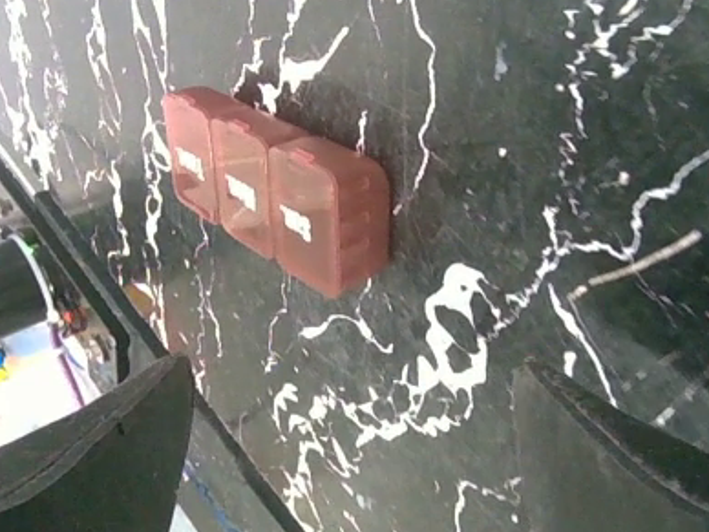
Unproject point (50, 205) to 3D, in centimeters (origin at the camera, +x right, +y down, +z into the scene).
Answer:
(-18.9, -3.7, 44.5)

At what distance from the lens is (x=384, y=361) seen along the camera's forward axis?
23.2cm

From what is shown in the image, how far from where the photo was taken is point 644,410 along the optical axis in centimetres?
16.0

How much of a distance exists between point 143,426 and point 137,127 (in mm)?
218

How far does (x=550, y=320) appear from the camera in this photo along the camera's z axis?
171 millimetres

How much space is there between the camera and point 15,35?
0.382m

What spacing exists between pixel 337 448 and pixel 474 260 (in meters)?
0.127

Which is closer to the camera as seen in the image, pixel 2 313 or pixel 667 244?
pixel 667 244

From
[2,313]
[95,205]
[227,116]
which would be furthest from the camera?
[2,313]

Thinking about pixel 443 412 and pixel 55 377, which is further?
pixel 55 377

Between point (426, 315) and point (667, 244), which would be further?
point (426, 315)

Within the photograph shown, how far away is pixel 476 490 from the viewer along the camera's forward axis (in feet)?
0.723

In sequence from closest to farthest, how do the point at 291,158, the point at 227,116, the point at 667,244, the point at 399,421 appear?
1. the point at 667,244
2. the point at 291,158
3. the point at 227,116
4. the point at 399,421

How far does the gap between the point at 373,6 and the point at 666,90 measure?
3.04 inches

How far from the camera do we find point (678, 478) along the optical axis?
82mm

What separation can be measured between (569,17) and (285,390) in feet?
0.649

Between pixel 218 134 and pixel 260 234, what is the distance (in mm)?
32

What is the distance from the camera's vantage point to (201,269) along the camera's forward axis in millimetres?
313

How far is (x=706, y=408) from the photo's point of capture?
14.7 centimetres

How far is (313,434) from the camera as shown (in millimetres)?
291

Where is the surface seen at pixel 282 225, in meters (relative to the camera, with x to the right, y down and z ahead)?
(-0.020, -0.011, 0.203)

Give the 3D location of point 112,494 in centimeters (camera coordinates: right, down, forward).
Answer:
(-3.5, 3.3, 10.1)

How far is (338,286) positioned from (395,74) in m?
0.058
